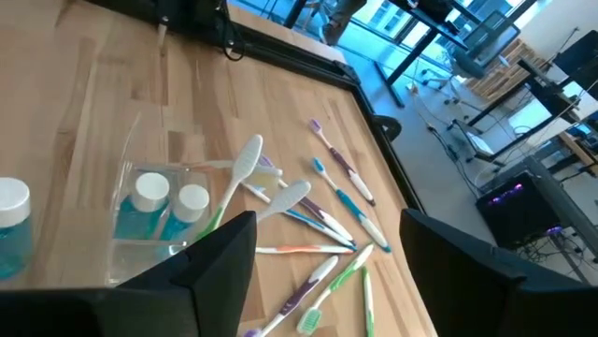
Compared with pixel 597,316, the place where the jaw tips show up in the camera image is higher.
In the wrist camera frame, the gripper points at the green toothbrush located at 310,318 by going down.
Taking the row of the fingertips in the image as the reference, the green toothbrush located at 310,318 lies below it.
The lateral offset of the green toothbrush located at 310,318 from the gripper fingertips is 0.5 cm to the left.
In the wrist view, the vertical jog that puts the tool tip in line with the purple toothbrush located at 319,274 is 18.3 cm down.
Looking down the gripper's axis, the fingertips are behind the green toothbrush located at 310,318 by 14.2 cm.
